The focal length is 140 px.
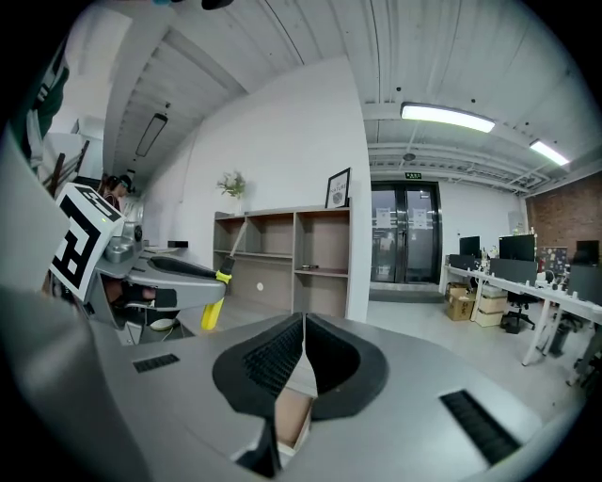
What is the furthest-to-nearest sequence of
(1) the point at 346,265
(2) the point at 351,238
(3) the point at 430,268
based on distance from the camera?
(3) the point at 430,268 > (1) the point at 346,265 > (2) the point at 351,238

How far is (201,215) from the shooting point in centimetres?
118.0

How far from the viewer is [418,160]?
2.225 metres

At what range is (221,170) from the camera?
3.578ft

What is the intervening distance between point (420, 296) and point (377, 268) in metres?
1.184

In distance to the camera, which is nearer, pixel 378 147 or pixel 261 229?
pixel 261 229

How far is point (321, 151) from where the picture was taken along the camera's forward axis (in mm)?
753

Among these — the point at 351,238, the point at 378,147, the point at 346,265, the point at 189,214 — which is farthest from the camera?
the point at 378,147

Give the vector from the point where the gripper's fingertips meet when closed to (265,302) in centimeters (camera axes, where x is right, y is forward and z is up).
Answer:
(-24.2, 77.6, -34.1)

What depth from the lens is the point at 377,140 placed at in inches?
75.07

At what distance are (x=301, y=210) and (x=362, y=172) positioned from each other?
1.279 feet

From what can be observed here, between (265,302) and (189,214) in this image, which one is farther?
(189,214)

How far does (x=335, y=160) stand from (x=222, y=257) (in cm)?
98.7

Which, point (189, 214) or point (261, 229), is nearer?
point (261, 229)

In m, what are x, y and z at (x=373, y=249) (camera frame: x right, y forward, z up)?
(1.653, 3.120, -0.159)

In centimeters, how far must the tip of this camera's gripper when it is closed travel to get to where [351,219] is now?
52.8

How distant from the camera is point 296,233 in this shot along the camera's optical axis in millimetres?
682

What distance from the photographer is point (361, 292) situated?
26.17 inches

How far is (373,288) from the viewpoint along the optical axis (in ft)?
9.871

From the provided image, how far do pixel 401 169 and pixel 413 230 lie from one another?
4.521 ft

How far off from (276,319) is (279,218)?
0.770 m

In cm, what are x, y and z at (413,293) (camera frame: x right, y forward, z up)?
(246.6, 261.5, -112.3)

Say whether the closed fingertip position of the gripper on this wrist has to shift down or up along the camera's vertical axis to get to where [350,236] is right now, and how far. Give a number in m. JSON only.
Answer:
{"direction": "up", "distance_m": 0.079}

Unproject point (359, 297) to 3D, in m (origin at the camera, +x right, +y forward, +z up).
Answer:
(0.286, 0.667, -0.273)

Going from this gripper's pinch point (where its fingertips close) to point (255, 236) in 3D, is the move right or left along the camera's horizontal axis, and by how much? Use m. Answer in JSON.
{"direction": "left", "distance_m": 0.289}

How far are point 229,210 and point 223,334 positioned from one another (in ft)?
3.736

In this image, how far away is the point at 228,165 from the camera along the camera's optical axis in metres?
1.059
